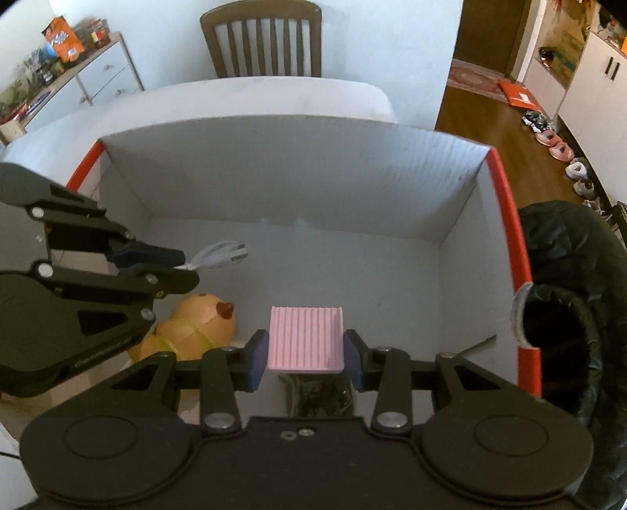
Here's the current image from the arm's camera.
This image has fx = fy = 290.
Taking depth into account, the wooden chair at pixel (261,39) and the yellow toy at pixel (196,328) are 39.7 in apart.
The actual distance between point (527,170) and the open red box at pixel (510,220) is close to 62.7 in.
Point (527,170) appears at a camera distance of 45.8 in.
